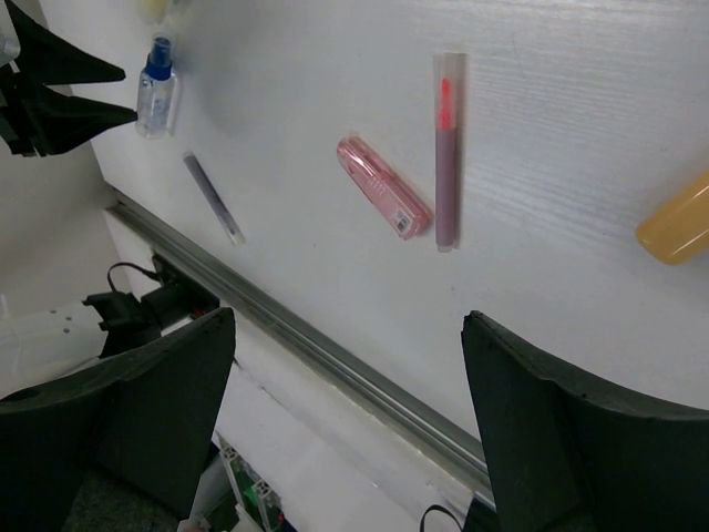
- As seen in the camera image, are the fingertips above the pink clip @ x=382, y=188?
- No.
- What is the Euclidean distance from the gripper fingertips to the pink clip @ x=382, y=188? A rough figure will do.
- Something like 16 cm.
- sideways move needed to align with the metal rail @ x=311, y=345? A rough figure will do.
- Approximately 5 cm to the left.
